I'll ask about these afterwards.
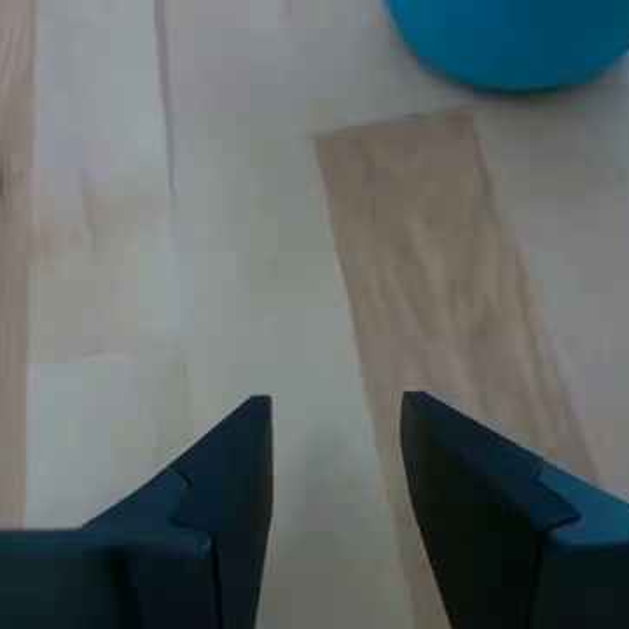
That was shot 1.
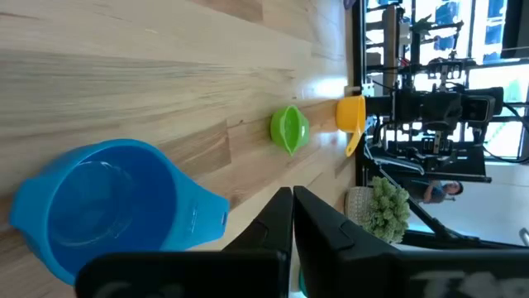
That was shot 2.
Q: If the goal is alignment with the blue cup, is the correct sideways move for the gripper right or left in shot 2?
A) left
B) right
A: A) left
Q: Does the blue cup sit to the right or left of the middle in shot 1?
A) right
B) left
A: A) right
